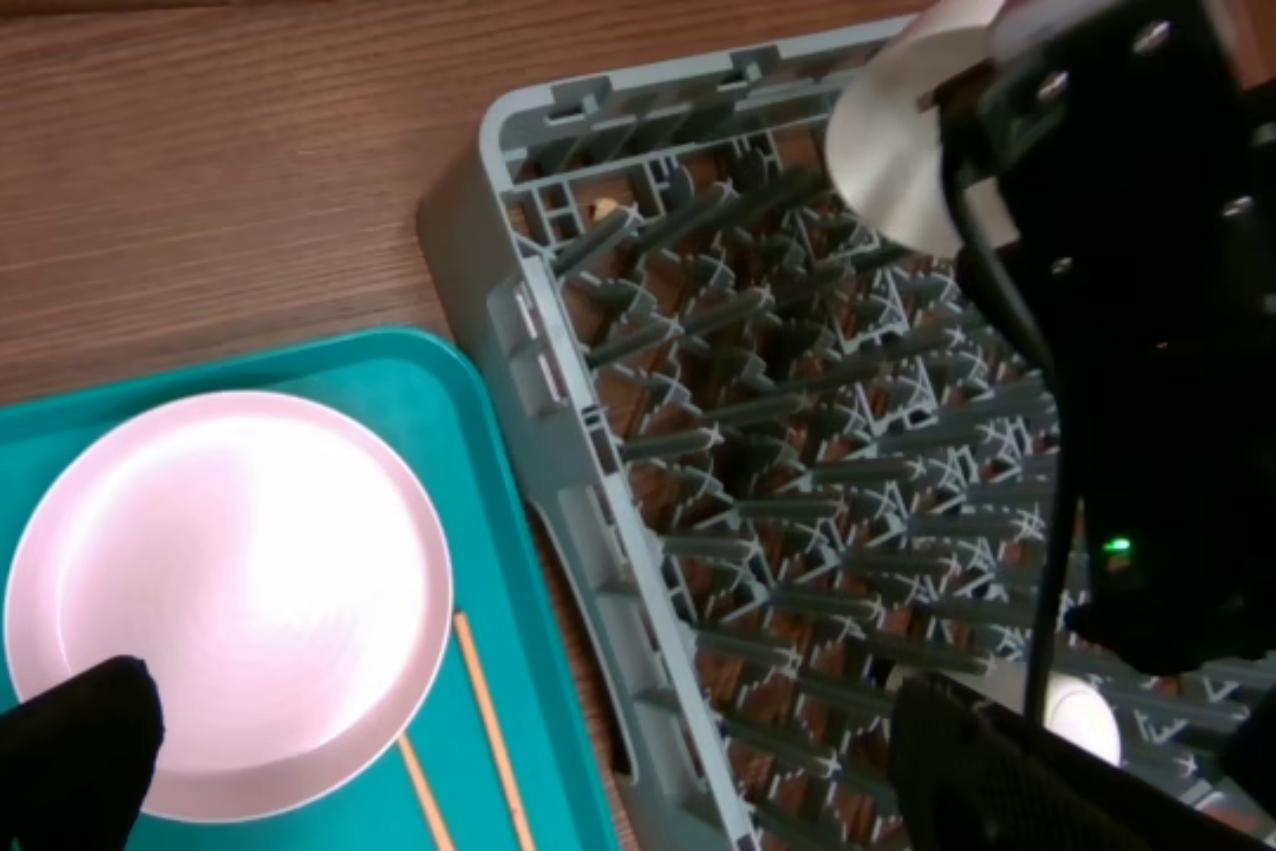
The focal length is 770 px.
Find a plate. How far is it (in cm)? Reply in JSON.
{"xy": [232, 556], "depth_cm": 35.2}
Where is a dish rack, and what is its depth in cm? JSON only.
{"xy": [778, 414], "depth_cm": 43.2}
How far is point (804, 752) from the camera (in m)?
0.379
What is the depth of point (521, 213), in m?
0.414
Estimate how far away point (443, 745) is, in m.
0.375
